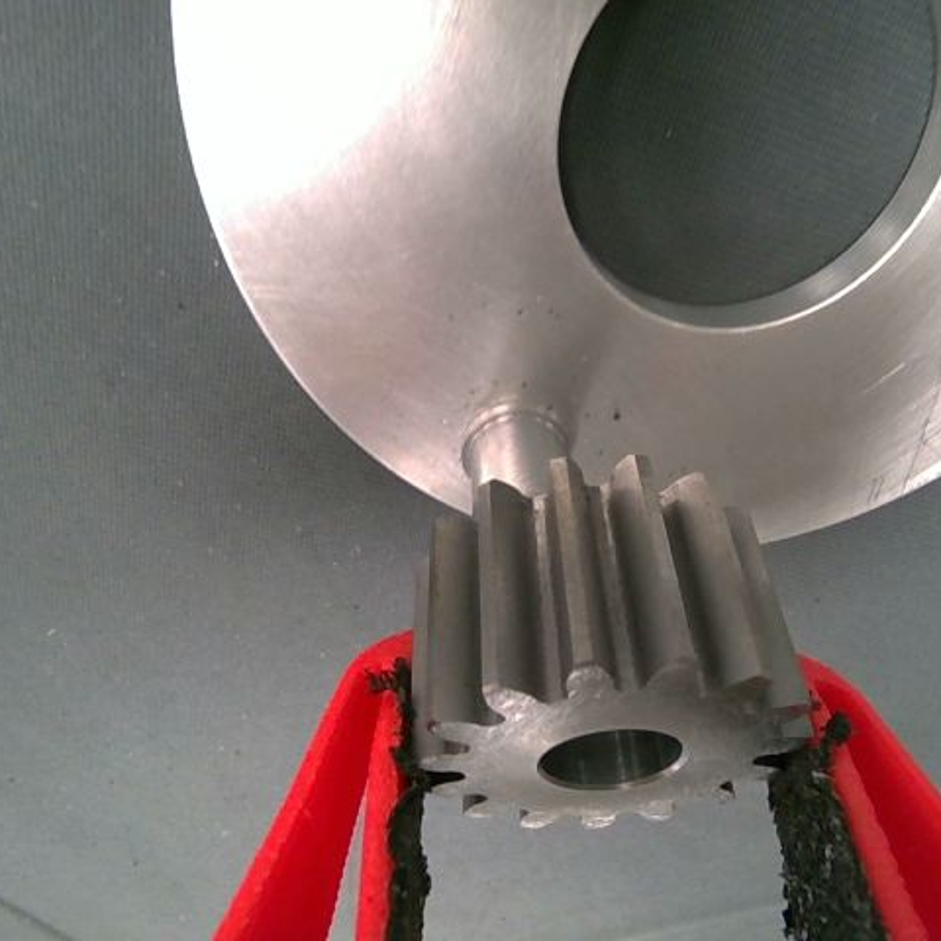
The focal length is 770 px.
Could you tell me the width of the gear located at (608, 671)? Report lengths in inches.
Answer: 1.4 in
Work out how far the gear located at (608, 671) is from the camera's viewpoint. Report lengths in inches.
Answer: 2.6 in
